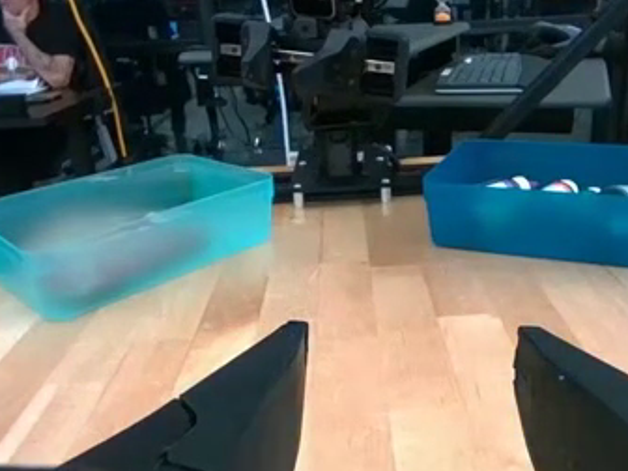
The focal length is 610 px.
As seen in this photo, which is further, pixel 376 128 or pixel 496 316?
pixel 376 128

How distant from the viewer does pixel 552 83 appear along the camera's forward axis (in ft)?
2.321

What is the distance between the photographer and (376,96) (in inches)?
22.15

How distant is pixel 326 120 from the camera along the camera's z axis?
73.4 cm

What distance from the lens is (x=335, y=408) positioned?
38.1 cm

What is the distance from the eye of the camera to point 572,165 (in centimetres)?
67.2

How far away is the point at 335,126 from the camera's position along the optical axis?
2.424 ft

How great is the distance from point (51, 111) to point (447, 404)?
1.886 metres

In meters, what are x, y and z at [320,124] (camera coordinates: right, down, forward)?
(0.009, -0.134, 0.735)

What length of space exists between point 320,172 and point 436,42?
540 mm

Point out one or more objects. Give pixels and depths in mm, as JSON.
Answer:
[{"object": "person", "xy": [19, 15], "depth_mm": 2416}]

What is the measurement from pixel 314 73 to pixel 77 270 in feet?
0.851

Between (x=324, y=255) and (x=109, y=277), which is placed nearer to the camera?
(x=109, y=277)

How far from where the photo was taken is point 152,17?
3354 mm

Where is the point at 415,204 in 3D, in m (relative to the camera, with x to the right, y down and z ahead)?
(0.124, -0.037, 0.727)

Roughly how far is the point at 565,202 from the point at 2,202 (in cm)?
53.8

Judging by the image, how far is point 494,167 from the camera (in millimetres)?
713

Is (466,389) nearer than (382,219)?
Yes
